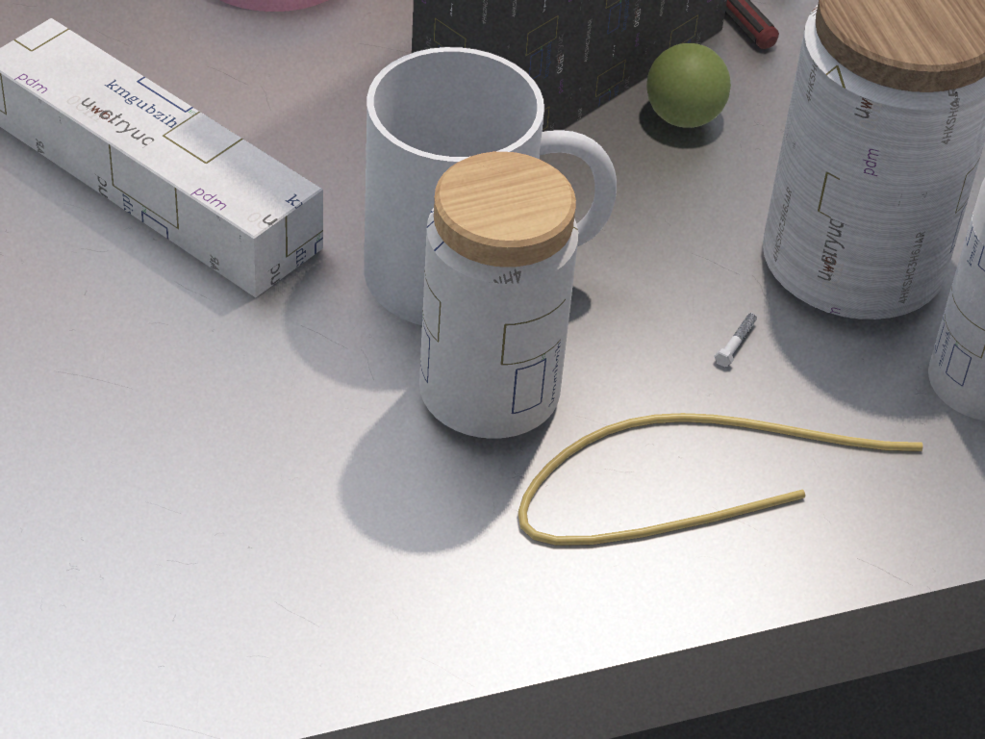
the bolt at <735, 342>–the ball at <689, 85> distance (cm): 15.4
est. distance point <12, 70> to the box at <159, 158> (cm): 9.8
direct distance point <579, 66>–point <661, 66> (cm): 4.2
